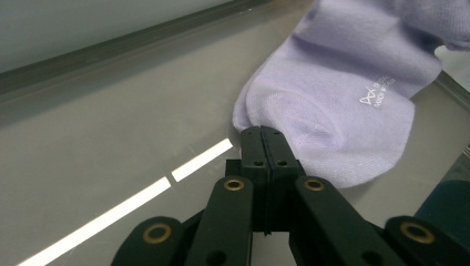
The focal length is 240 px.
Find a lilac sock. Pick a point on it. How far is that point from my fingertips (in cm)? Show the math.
Where the fingertips would meet: pixel (256, 149), depth ≈ 11.4 cm
Lilac sock: pixel (328, 91), depth ≈ 12.6 cm
Forward = object depth - fingertip depth = 12.6 - 11.4 = 1.2 cm
Right of the fingertips ≈ 3.9 cm
Down from the fingertips ≈ -2.9 cm
Distance = √(forward² + right² + down²) = √(1.2² + 3.9² + (-2.9)²) = 5.0 cm
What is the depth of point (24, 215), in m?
0.090
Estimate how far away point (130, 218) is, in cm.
9.7
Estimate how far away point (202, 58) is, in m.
0.143
